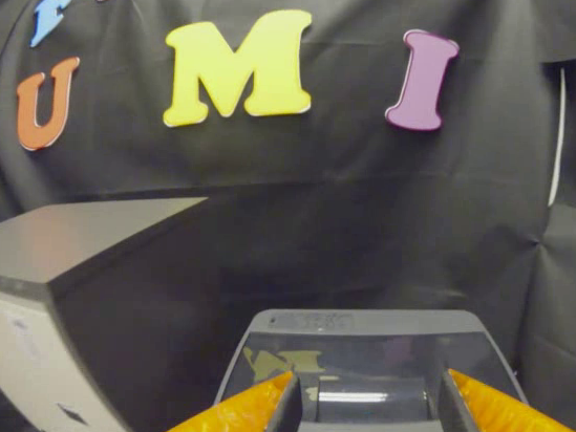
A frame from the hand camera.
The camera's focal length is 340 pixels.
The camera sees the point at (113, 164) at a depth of 80.5 cm.
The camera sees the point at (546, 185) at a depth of 61.7 cm.
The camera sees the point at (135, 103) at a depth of 75.4 cm.
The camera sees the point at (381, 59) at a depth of 66.5 cm.
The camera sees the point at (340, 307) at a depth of 83.0 cm.
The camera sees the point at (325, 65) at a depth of 68.5 cm.
